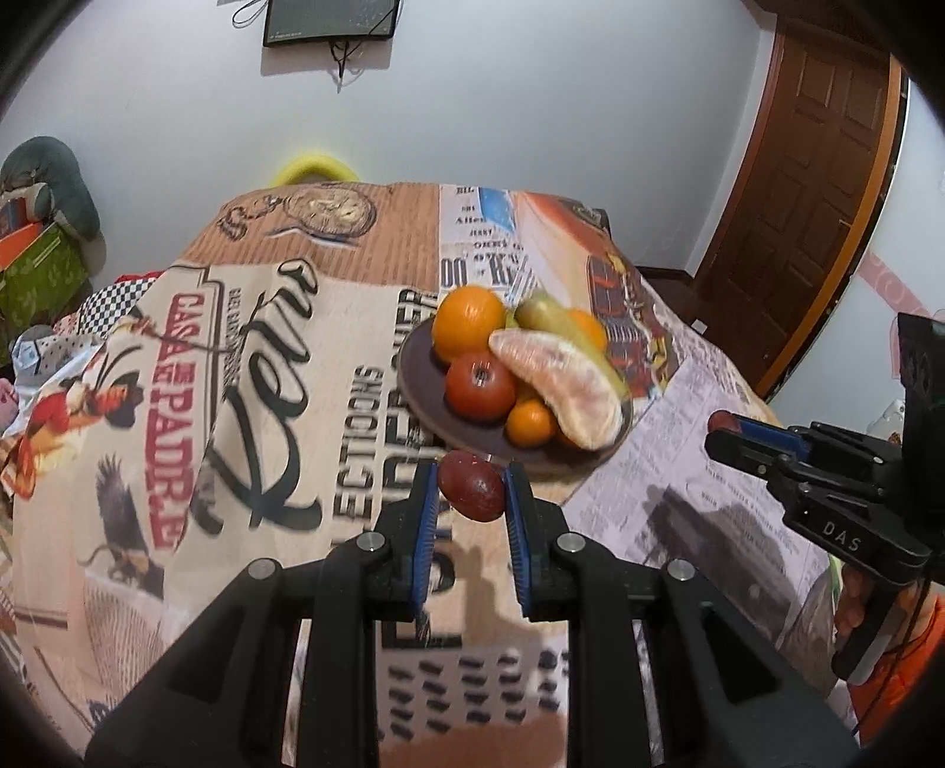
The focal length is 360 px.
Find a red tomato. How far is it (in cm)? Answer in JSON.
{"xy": [480, 386], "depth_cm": 23.4}
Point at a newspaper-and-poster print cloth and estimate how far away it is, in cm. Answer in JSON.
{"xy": [266, 367], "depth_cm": 24.2}
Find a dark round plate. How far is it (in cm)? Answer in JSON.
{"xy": [417, 378], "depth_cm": 26.5}
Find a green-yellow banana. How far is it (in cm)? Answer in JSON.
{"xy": [547, 316], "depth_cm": 25.3}
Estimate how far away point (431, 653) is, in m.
0.146
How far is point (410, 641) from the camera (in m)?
0.149
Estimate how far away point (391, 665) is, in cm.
13.7
